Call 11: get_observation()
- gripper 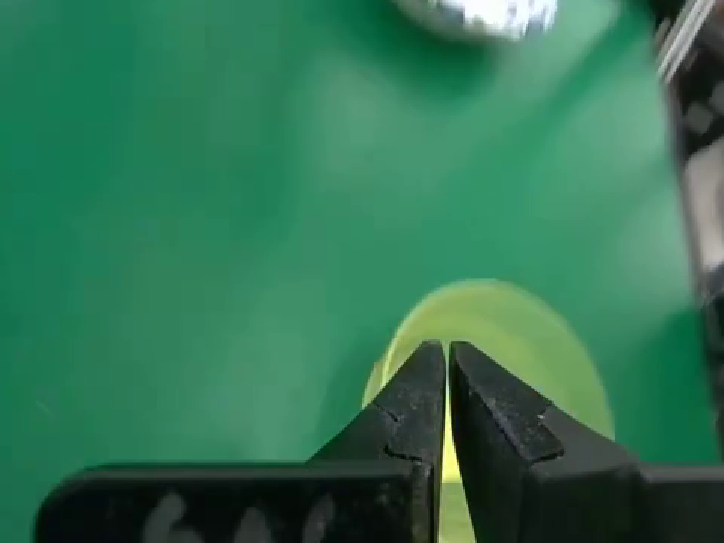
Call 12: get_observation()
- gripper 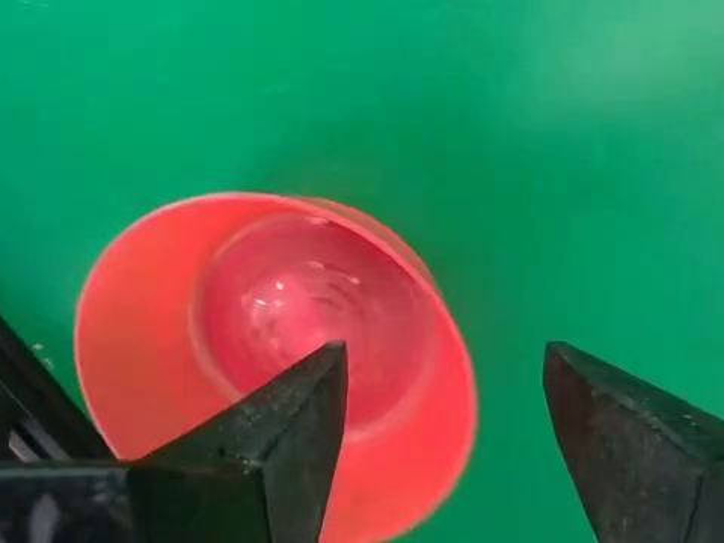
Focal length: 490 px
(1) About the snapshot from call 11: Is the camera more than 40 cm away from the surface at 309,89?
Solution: nope
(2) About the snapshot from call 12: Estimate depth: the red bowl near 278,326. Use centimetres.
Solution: 17.8
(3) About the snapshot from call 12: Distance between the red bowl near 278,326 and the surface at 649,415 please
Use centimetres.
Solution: 13.2
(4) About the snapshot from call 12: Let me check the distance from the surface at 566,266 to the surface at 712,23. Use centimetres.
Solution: 8.0
